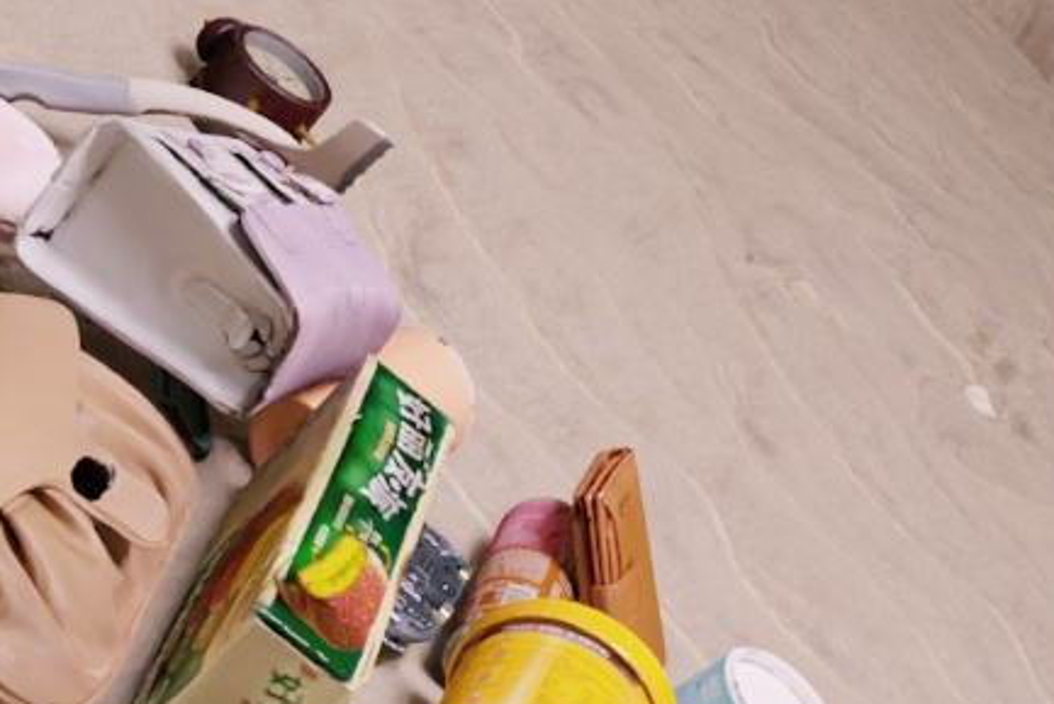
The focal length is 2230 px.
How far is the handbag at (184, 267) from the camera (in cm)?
109.5
